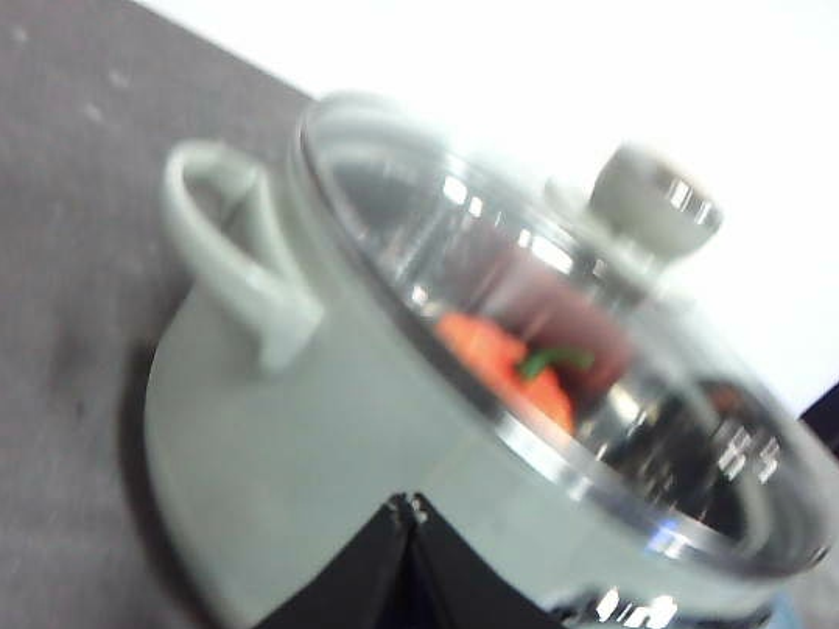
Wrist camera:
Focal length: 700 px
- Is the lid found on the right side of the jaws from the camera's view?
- yes
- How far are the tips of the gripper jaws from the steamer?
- 84 mm
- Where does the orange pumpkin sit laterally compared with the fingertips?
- 40 mm to the right
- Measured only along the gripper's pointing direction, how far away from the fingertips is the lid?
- 126 mm
